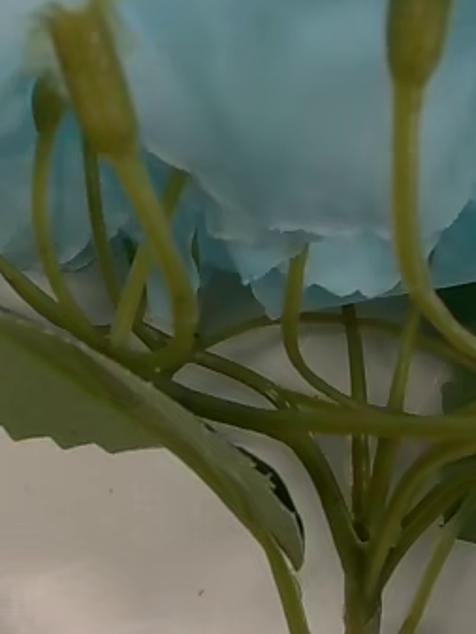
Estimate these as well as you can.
- distance camera to the spot at pixel column 142, row 631: 0.122 m
- the spot at pixel column 433, row 565 camera range: 0.122 m
- the spot at pixel column 285, row 557 z-depth: 0.122 m
- depth of the spot at pixel column 0, row 416: 0.117 m
- distance camera to the spot at pixel column 345, row 597: 0.121 m
- camera-to-spot at pixel column 365, row 569 distance: 0.115 m
- range to the spot at pixel column 42, row 546: 0.120 m
